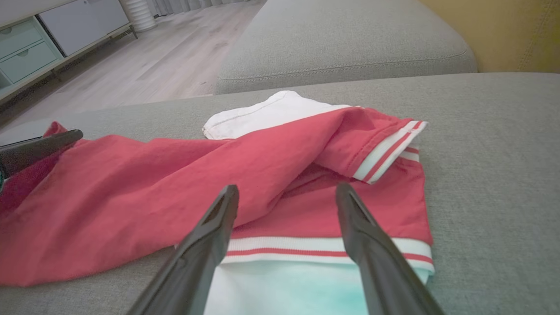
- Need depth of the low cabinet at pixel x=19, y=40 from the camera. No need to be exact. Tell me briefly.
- Estimated at 62 in.
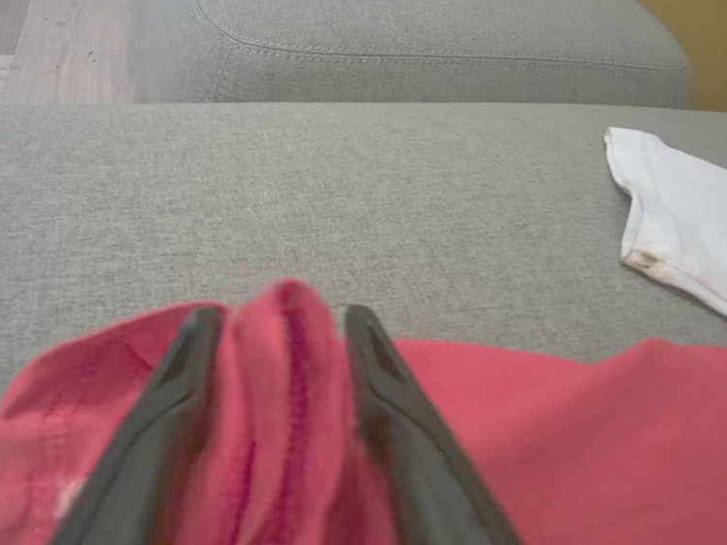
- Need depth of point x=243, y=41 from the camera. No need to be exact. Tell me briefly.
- Estimated at 14 in.
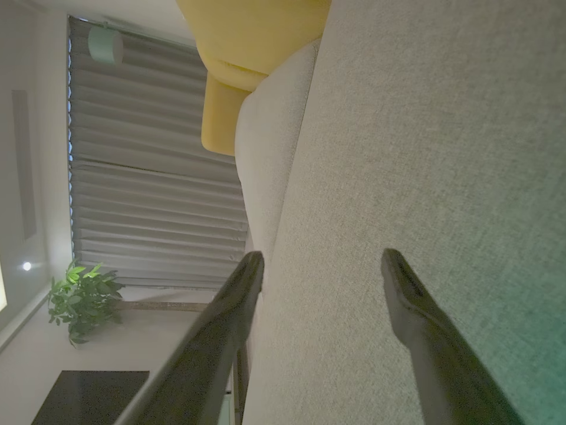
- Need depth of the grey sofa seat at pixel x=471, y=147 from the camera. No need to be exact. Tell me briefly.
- Estimated at 4 in.
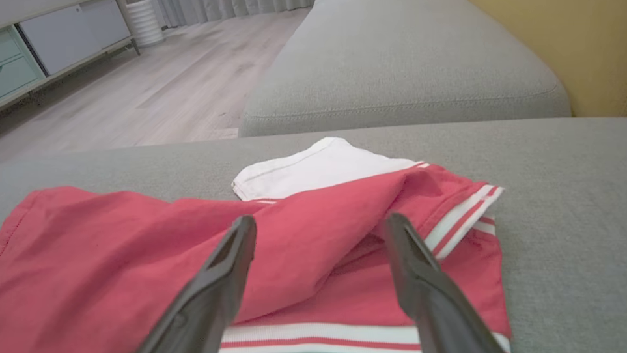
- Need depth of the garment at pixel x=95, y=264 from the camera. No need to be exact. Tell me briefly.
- Estimated at 8 in.
